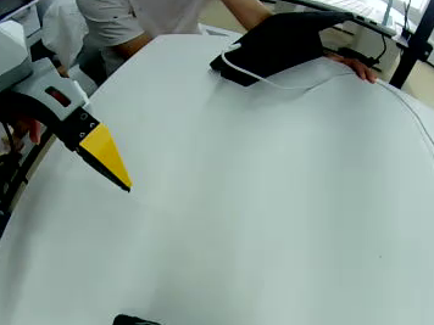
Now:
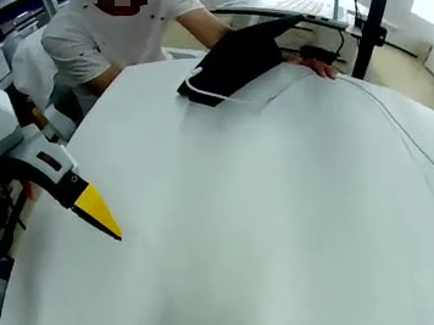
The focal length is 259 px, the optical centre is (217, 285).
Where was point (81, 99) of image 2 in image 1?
[107, 62]
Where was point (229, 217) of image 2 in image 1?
[246, 201]
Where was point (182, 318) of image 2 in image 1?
[179, 302]
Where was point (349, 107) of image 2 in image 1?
[384, 113]
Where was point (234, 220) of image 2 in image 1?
[251, 206]
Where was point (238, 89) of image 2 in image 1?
[274, 73]
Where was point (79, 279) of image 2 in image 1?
[74, 244]
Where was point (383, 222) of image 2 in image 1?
[403, 236]
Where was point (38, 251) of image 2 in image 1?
[36, 208]
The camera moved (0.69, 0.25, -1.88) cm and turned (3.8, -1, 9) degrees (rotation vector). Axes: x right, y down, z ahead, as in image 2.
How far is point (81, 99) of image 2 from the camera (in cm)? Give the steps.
Same point in image 1: (107, 62)
Lens distortion: too large to triangulate
Depth ≈ 60.2 cm
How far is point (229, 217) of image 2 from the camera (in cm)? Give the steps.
Same point in image 1: (246, 201)
Lens distortion: small
With the camera's turn undone = (246, 201) rotated by (-3.8, 1, -9) degrees = (238, 216)
Parallax in x = 238 - 229 = 9 px, too small to triangulate
Depth ≈ 23.9 cm
